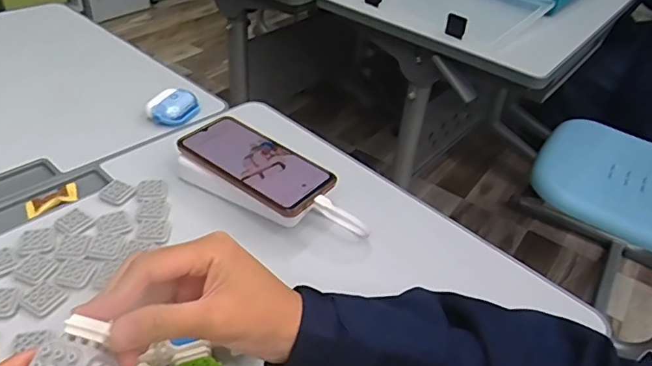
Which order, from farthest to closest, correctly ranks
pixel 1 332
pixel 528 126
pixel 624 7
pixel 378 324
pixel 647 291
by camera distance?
pixel 528 126 → pixel 647 291 → pixel 624 7 → pixel 1 332 → pixel 378 324

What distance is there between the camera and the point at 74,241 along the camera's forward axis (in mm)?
476

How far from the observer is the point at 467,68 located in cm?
93.1

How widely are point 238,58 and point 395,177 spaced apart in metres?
0.507

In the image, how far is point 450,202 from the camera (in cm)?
148.1

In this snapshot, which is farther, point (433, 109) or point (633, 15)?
point (633, 15)

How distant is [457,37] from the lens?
938mm

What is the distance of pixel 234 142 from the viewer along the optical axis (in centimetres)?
55.7

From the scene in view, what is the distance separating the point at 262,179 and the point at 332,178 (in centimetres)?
7.0

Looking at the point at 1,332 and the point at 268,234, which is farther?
the point at 268,234

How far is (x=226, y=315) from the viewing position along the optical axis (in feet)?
0.958

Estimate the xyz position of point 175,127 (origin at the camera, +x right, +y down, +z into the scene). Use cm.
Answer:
(-18.5, -6.8, 64.1)

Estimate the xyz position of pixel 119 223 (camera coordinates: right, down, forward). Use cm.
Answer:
(-19.5, 3.8, 49.7)

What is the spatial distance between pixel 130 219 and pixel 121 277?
0.235m

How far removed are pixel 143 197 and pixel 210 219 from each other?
0.074 metres

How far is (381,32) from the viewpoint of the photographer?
101.0 centimetres

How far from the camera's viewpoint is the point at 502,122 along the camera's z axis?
5.283 ft

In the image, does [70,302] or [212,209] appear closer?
[70,302]

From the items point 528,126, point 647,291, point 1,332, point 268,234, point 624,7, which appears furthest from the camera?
point 528,126

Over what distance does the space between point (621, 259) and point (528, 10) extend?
77.5 cm

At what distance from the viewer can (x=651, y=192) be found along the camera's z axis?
1.115m

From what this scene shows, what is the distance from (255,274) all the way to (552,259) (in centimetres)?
130.4

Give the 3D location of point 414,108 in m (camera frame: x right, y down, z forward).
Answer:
(0.193, -0.162, 1.123)
